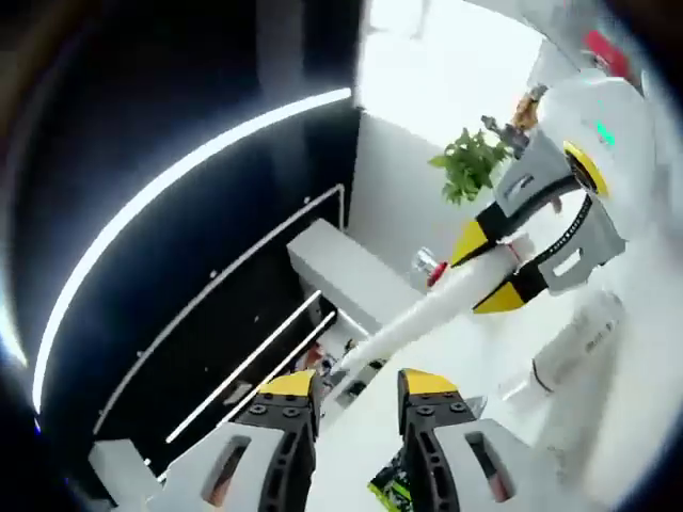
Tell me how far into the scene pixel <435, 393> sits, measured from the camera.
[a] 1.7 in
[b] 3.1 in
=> [b]
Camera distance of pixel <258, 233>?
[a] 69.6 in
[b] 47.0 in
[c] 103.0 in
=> [c]
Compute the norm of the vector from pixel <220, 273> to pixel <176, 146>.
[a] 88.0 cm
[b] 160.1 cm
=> [b]
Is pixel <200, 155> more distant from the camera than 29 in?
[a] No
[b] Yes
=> [b]
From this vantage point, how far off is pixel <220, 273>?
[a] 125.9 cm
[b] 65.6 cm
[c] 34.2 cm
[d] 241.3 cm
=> [d]
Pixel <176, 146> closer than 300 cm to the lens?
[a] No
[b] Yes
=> [b]
